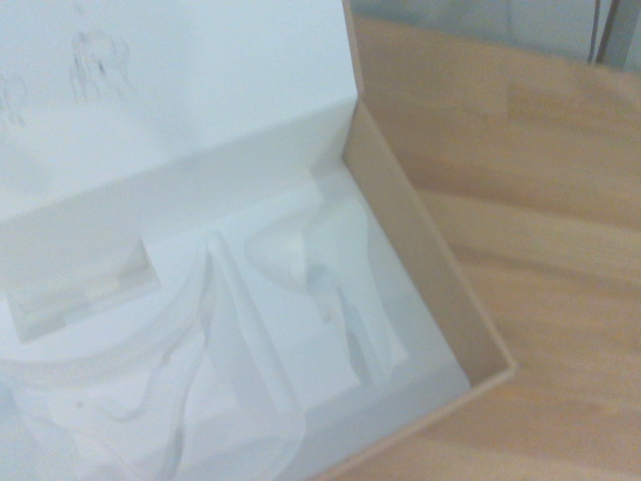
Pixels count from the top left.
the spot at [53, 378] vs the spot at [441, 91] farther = spot at [441, 91]
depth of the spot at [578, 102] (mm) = 593
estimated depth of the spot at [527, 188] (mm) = 545
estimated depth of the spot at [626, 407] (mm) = 475
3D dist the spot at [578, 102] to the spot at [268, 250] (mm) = 342
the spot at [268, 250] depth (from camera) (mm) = 485
